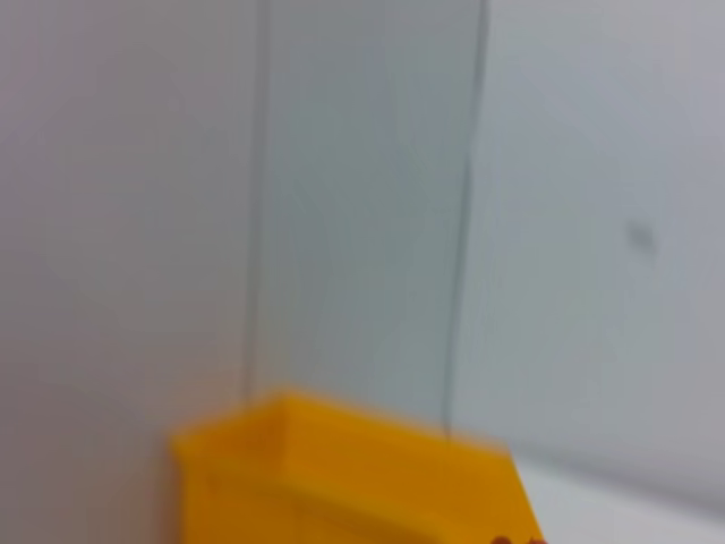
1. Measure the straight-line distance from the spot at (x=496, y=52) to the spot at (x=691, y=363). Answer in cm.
41.6
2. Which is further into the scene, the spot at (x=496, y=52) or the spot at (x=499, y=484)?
spot at (x=496, y=52)
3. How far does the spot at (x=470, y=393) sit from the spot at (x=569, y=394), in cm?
12.0
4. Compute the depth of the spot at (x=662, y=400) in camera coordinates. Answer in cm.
77.5
